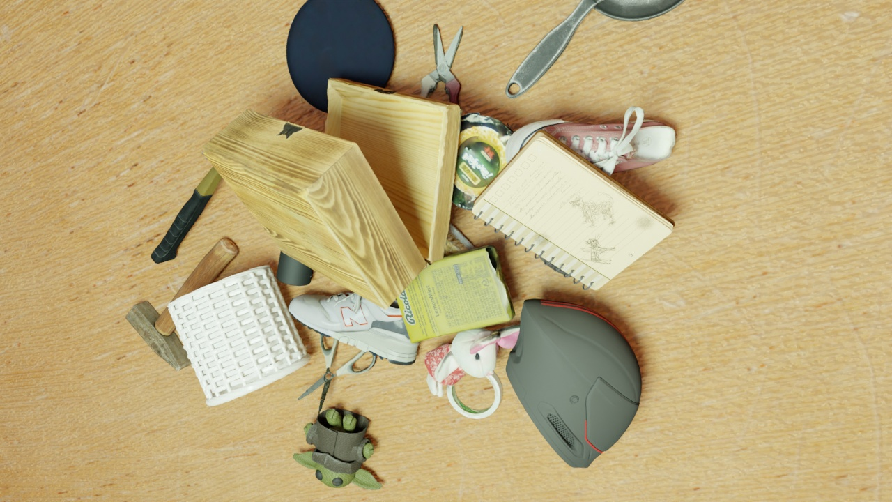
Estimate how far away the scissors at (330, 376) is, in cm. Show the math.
Opposite edges: (322, 334), (298, 399)
Physical span across the view ≈ 12.3 cm
Apparent span = √((322 - 298)² + (399 - 334)²) = 69 px
Focal length ≈ 640 px
Depth = focal length × physical span / apparent span = 640 × 12.3 / 69 = 114.1 cm
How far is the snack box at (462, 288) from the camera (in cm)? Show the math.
Opposite edges: (400, 310), (505, 282)
Physical span across the view ≈ 16.5 cm
Apparent span = √((505 - 400)² + (310 - 282)²) = 109 px
Depth = focal length × physical span / apparent span = 640 × 16.5 / 109 = 96.9 cm
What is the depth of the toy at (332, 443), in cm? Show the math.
Opposite edges: (294, 454), (372, 454)
Physical span across the view ≈ 14.2 cm
Apparent span = 372 - 294 = 78 px
Depth = focal length × physical span / apparent span = 640 × 14.2 / 78 = 116.5 cm
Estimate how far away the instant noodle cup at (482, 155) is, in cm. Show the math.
Opposite edges: (479, 113), (468, 210)
Physical span across the view ≈ 14.4 cm
Apparent span = √((479 - 468)² + (210 - 113)²) = 98 px
Depth = focal length × physical span / apparent span = 640 × 14.4 / 98 = 94.0 cm
